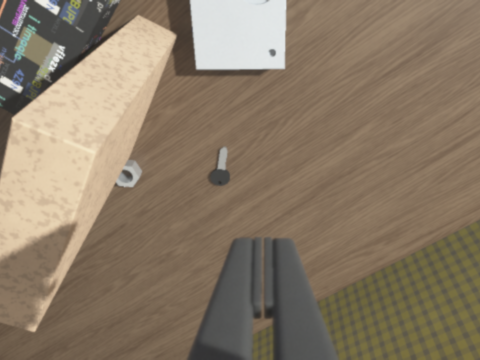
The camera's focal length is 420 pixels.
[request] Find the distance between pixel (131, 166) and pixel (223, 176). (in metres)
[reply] 0.097
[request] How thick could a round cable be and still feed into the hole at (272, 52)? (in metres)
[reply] 0.007
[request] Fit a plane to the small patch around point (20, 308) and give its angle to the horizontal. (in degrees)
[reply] 0
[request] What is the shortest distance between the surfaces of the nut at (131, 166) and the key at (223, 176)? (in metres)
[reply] 0.074
